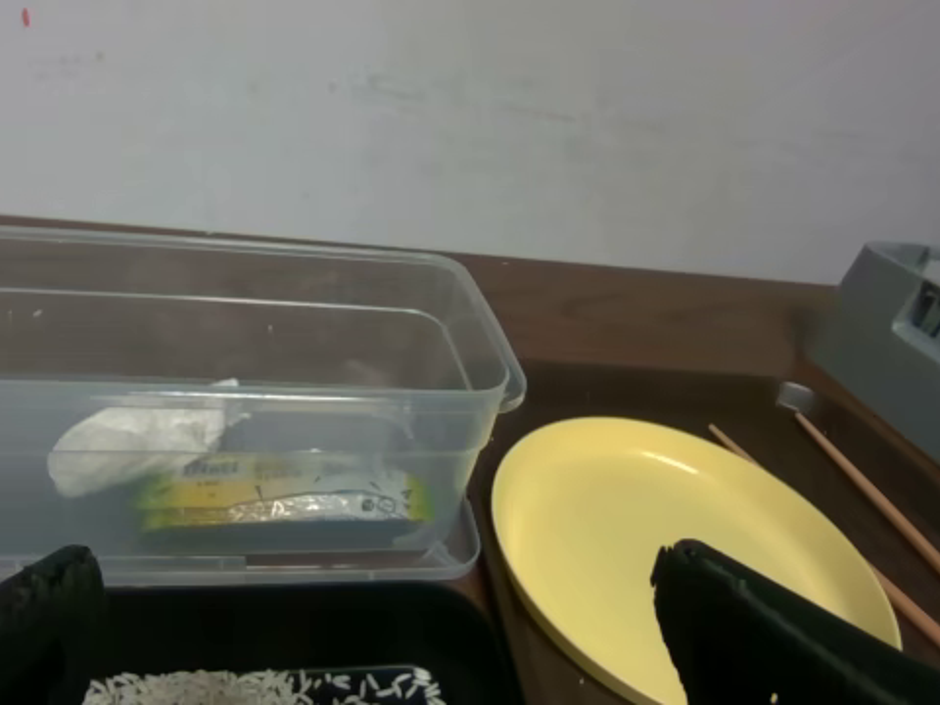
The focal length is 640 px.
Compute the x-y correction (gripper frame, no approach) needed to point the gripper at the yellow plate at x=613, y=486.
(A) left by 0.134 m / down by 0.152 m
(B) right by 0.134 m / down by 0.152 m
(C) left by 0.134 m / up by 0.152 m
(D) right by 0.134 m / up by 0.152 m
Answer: B
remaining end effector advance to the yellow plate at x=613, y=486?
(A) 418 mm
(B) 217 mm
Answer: B
